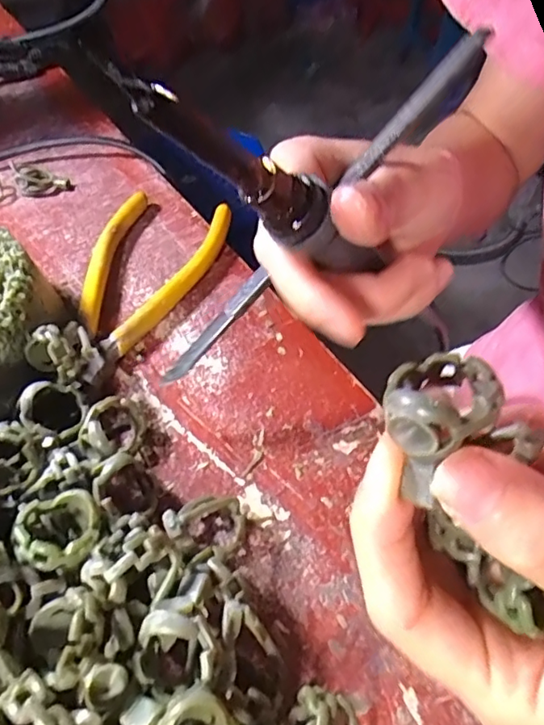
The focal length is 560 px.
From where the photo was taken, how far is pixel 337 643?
0.178 metres

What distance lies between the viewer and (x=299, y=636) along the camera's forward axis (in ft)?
0.587

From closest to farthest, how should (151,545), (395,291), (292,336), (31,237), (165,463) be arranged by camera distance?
(151,545) → (395,291) → (165,463) → (292,336) → (31,237)

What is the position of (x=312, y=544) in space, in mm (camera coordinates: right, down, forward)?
(14, 64, 198)

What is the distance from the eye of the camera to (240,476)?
215 millimetres

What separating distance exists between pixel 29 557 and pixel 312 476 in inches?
3.98

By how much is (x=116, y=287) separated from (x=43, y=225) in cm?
7.1

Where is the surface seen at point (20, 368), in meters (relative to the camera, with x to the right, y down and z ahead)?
(-0.101, 0.002, 0.226)

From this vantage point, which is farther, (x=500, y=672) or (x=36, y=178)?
(x=36, y=178)

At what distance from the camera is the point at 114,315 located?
0.270 meters

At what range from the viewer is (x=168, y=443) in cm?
22.5

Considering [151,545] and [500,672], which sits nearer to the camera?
[500,672]

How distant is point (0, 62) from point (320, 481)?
38.6 cm

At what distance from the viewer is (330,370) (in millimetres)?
246

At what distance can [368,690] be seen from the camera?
16.9cm

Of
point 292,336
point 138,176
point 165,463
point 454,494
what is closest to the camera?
point 454,494

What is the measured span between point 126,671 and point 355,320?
0.119m

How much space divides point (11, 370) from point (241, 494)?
103 millimetres

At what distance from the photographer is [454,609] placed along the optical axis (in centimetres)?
13.3

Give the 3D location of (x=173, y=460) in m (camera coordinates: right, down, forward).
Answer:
(-0.038, 0.038, 0.219)

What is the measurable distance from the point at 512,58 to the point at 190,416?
0.296m

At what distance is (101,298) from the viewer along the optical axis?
270 millimetres

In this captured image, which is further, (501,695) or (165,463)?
(165,463)
